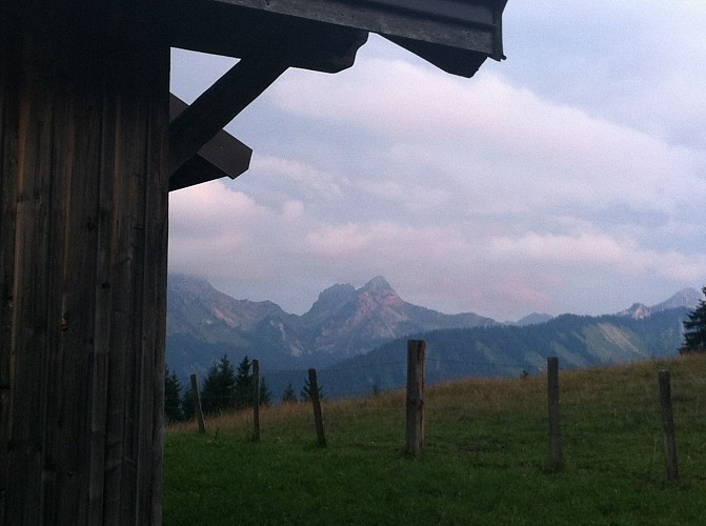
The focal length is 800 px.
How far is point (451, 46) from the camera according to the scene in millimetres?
4355

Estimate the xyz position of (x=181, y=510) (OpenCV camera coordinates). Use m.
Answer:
(-1.91, 2.76, 8.91)

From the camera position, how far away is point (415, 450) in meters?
13.4

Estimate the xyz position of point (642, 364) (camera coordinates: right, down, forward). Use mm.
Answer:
(9616, 3374, 26578)

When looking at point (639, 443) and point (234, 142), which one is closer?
point (234, 142)

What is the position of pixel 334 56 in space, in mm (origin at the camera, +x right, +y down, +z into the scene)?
(-117, -1273, 4926)

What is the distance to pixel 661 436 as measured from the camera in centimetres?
1531

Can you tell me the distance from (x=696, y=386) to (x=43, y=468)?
20.0 metres

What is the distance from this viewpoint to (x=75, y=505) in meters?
4.37

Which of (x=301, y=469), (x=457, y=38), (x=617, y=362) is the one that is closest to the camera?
(x=457, y=38)

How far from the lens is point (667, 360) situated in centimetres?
2677

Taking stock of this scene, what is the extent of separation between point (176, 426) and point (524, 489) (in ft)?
51.2

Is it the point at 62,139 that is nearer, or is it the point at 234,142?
the point at 62,139

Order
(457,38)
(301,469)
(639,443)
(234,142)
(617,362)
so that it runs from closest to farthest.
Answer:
(457,38), (234,142), (301,469), (639,443), (617,362)

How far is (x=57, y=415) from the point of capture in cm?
439

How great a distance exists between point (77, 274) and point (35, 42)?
134 cm

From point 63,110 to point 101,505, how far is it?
222 centimetres

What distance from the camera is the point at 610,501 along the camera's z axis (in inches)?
396

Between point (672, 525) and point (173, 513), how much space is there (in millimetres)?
5576

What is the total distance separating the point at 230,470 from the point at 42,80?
8368mm

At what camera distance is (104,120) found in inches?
183

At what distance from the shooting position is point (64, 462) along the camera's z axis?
4.38 meters

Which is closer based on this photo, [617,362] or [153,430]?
[153,430]
